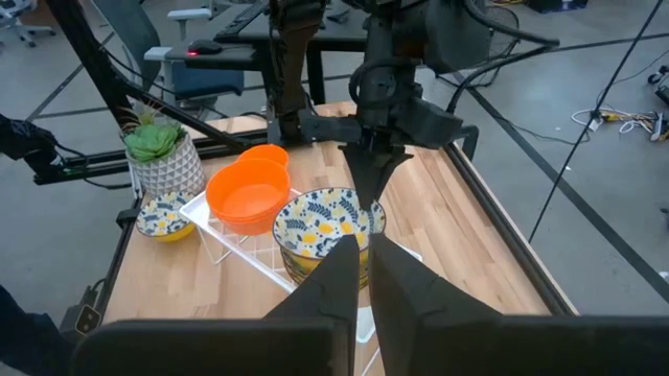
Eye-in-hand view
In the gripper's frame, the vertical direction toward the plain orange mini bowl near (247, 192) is down.
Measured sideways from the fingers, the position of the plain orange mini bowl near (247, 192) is 14.1 cm to the left.
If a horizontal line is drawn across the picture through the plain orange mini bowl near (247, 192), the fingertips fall below it.
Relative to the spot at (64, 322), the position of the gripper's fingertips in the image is higher.
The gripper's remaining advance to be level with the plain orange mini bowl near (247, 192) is 39.3 cm.
